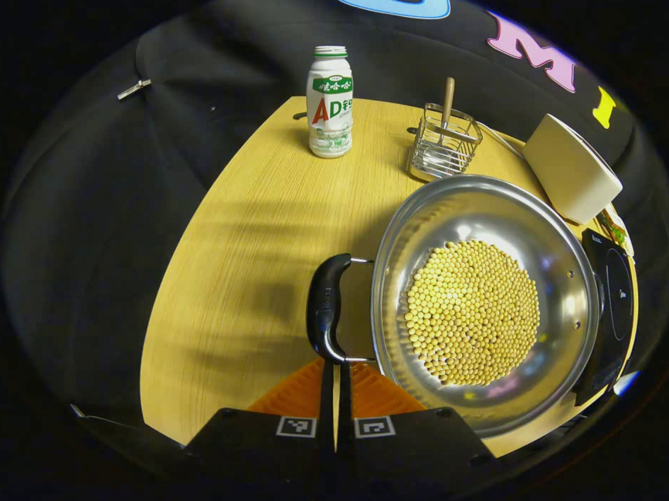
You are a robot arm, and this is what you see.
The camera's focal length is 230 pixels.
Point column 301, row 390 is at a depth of 9.0 centimetres.
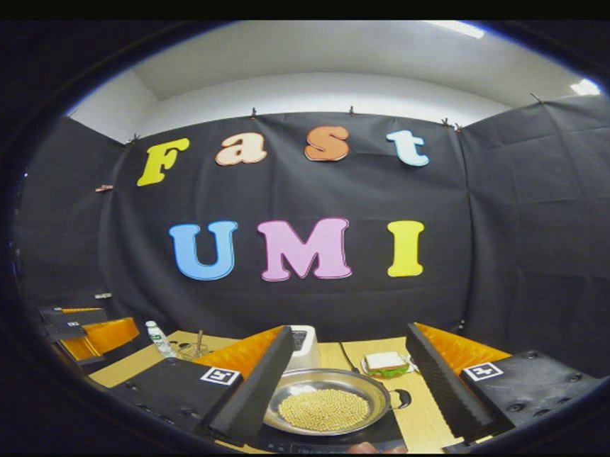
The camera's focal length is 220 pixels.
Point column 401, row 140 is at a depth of 79.8 centimetres.
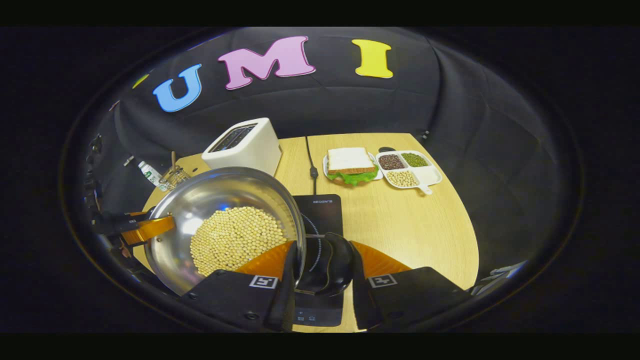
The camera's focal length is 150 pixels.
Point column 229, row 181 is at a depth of 19.7 centimetres.
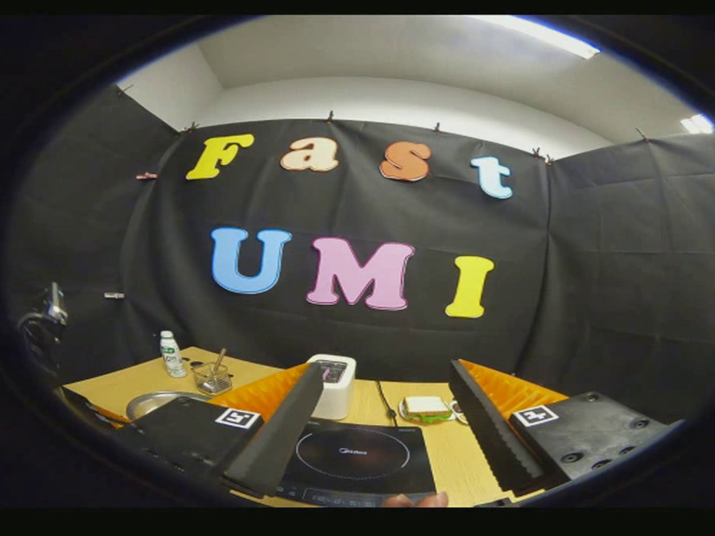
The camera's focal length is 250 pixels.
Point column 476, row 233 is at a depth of 80.3 centimetres.
